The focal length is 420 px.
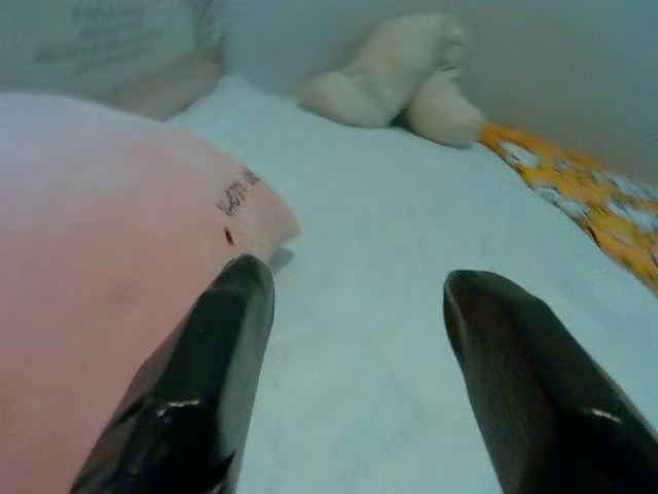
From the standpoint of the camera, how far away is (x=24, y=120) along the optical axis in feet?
0.772

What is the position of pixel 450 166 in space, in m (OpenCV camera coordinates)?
(0.266, -0.168, 0.899)

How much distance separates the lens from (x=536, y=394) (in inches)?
2.49

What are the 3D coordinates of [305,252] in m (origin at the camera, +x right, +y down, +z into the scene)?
(-0.022, 0.009, 0.455)

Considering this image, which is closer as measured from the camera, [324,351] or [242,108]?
[324,351]

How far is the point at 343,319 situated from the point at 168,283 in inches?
7.70

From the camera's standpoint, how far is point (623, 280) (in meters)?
0.607

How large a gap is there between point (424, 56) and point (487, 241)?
60.3 centimetres

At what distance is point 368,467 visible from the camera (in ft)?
0.826

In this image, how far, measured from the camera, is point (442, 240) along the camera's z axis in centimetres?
57.7

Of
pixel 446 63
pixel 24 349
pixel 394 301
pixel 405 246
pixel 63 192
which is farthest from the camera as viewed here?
pixel 446 63

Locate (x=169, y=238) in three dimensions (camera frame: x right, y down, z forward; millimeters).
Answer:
(-83, -3, 222)

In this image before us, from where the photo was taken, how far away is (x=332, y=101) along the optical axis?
0.994 m

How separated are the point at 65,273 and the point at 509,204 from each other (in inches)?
30.50

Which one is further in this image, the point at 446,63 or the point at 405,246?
the point at 446,63

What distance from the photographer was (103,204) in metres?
0.210

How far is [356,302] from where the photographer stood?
15.68 inches

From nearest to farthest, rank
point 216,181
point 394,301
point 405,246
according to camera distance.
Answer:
point 216,181, point 394,301, point 405,246

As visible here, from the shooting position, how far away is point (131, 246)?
0.202 meters

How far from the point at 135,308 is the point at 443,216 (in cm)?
54.6

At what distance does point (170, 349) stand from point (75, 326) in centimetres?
12.1

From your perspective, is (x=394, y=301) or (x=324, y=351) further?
(x=394, y=301)

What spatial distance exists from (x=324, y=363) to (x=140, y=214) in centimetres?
17.2
